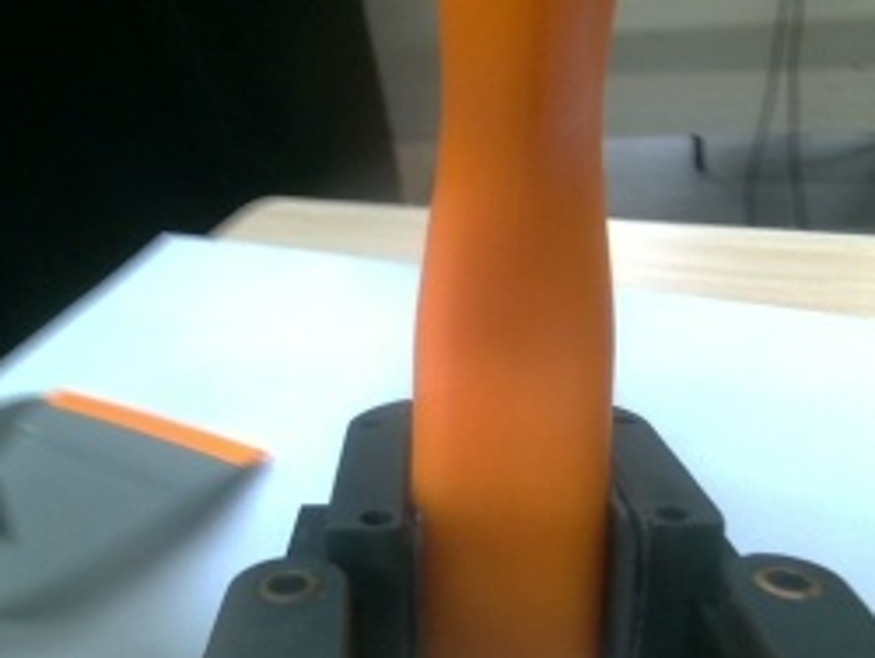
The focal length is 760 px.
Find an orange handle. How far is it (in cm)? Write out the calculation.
Pixel: (512, 372)
Endpoints: (418, 419), (610, 419)
Apparent span = 610 - 418 = 192 px
Physical span ≈ 2.1 cm
Distance from the camera = focal length · physical span / apparent span = 760 · 2.1 / 192 = 8.3 cm
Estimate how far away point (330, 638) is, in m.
0.062
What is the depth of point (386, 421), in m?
0.106
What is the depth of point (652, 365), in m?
0.351
